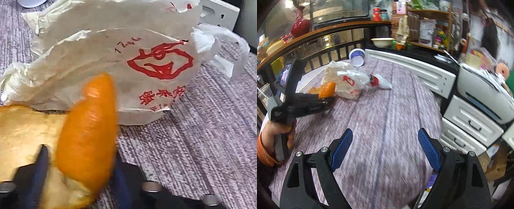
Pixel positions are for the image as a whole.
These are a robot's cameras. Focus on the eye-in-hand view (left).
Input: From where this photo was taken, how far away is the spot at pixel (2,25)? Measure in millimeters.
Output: about 233 mm
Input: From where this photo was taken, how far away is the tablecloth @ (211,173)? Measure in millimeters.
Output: about 147 mm
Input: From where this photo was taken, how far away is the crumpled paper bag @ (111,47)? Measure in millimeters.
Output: about 109 mm
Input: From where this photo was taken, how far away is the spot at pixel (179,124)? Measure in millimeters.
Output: about 172 mm
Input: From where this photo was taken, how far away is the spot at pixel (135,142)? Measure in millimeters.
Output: about 154 mm
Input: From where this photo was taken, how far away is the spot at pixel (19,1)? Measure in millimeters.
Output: about 248 mm
